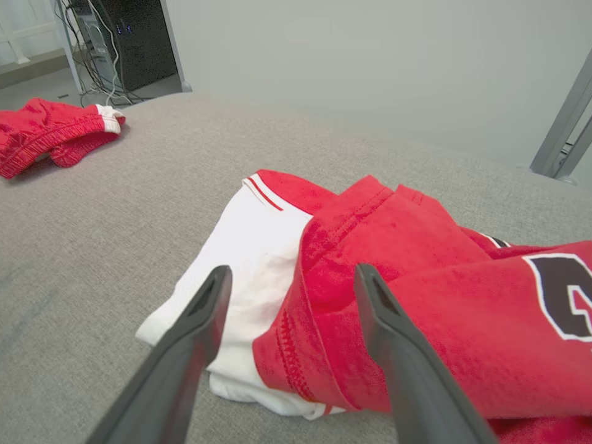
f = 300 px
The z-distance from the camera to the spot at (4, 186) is 32.9 cm.
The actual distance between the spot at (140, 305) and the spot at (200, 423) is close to 9.2 cm.
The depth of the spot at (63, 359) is 17.8 cm.
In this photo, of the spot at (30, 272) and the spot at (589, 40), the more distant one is the spot at (589, 40).
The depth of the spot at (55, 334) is 19.1 cm.
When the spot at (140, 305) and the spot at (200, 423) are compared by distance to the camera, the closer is the spot at (200, 423).
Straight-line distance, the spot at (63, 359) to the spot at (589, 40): 70.9 cm.
